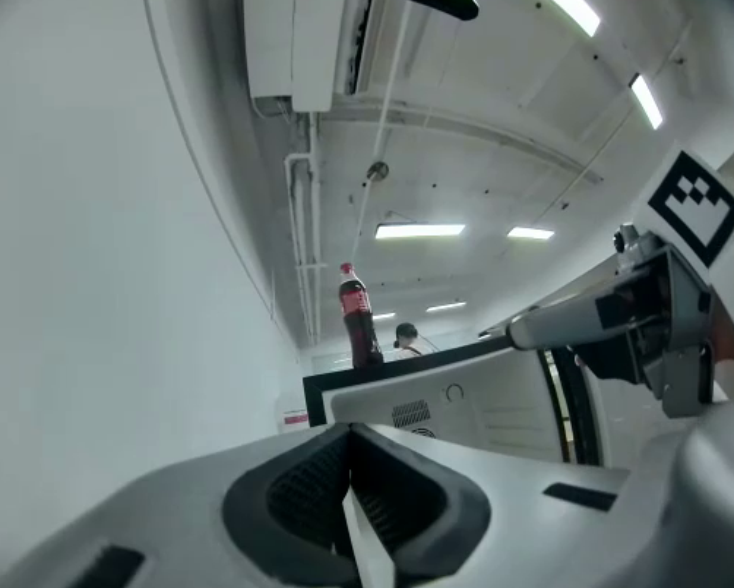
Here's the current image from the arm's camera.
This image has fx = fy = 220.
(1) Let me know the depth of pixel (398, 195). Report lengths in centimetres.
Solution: about 311cm
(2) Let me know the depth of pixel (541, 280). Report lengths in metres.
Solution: about 5.04m
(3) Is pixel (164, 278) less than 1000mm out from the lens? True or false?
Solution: true
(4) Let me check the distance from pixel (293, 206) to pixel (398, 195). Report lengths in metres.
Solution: about 1.83m
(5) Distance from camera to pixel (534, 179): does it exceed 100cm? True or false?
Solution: true
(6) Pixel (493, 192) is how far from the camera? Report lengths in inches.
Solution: about 132in
